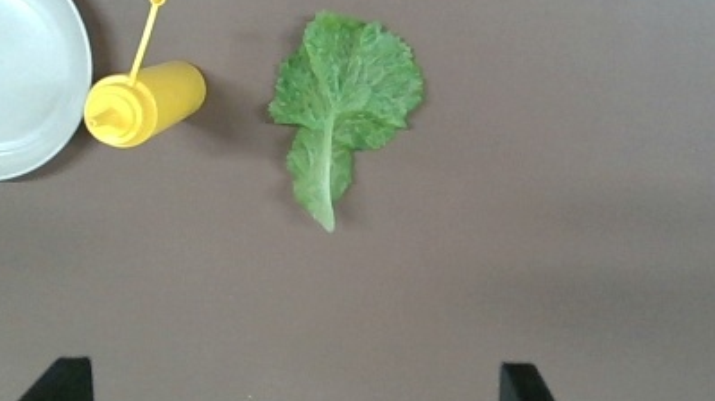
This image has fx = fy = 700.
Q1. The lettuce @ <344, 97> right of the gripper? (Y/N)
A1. Y

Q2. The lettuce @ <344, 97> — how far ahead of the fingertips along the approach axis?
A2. 40.1 cm

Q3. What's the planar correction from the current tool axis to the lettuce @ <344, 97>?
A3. 1.1 cm right / 3.7 cm up

